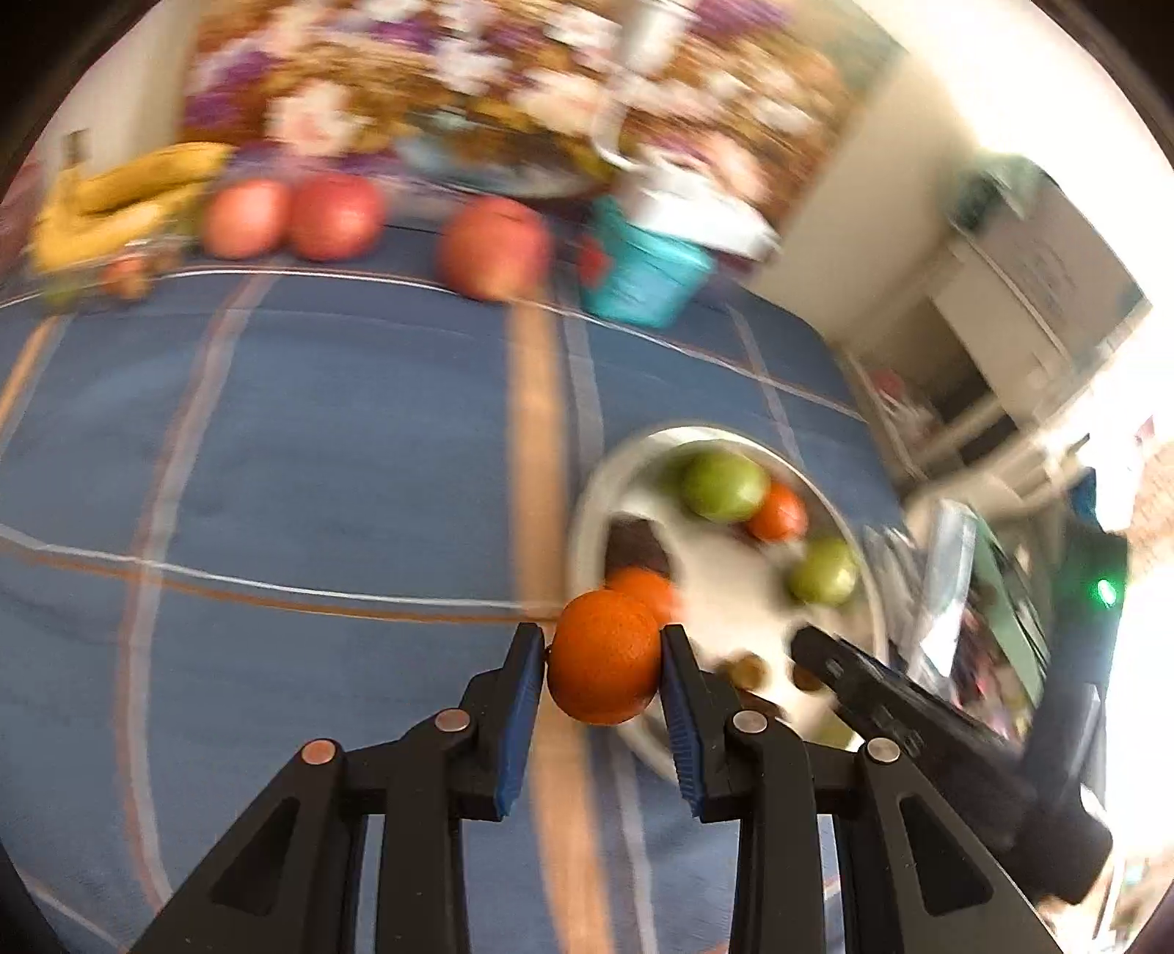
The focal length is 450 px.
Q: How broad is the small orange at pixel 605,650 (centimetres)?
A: I'd estimate 2.7 centimetres.
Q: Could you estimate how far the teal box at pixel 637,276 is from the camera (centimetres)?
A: The camera is 30.0 centimetres from the teal box at pixel 637,276.
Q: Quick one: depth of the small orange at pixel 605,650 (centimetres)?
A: 10.2 centimetres or so.
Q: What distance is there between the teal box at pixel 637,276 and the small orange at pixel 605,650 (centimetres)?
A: Approximately 29.0 centimetres.
